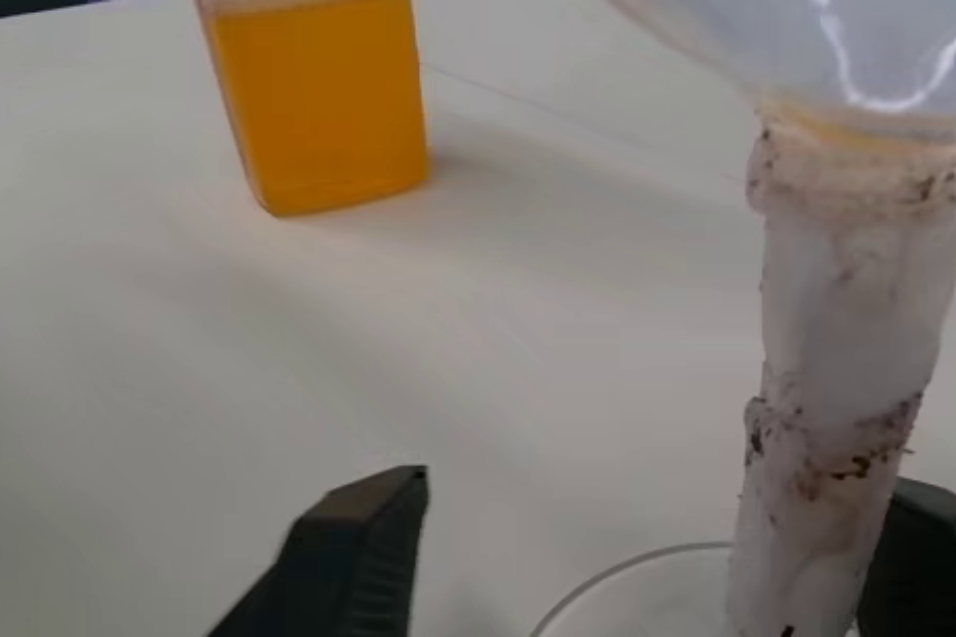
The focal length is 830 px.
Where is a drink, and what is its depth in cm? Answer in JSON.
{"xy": [314, 59], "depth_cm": 23.1}
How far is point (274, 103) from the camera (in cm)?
23.3
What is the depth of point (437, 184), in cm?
27.4
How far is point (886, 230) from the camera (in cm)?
5.8
